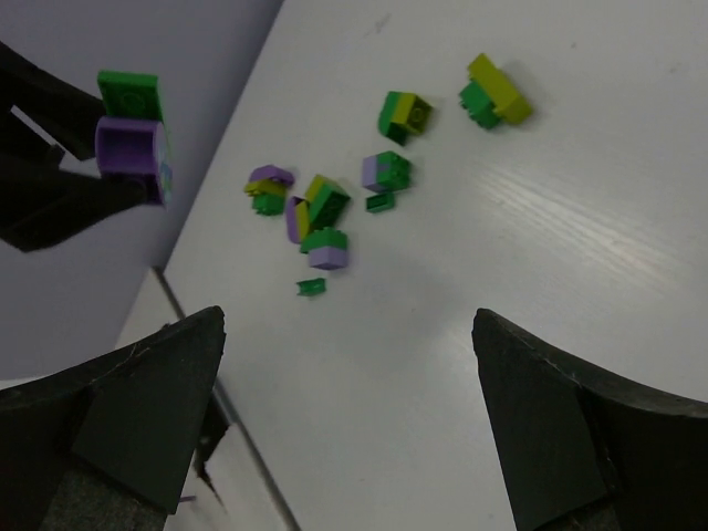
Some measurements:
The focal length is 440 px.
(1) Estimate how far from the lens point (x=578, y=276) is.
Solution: 0.328 metres
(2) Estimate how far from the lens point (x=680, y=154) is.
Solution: 0.296 metres
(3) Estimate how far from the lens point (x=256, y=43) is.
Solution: 0.728 metres
